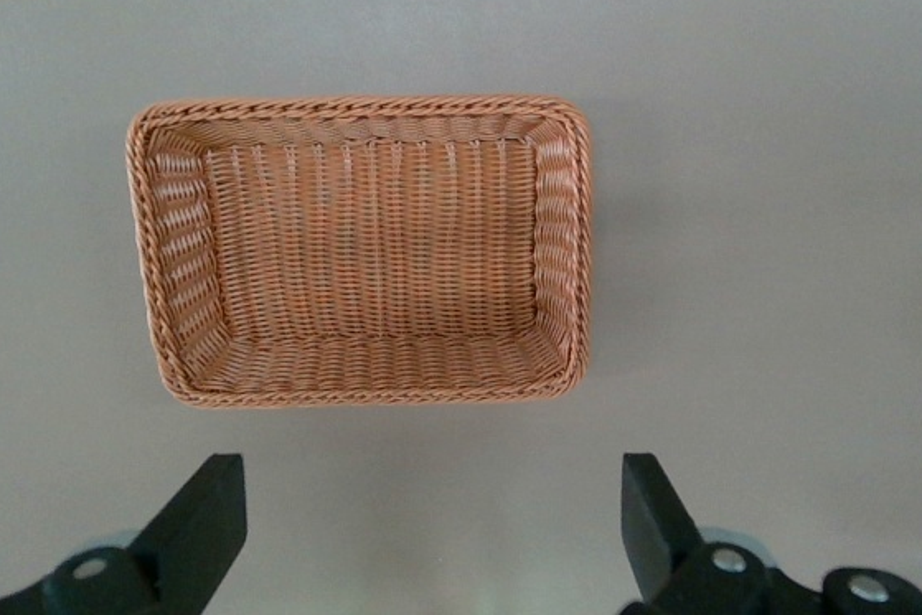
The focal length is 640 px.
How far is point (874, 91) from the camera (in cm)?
54.2
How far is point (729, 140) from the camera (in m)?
0.547
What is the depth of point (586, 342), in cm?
51.4
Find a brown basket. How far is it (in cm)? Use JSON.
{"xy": [347, 251], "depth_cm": 54.7}
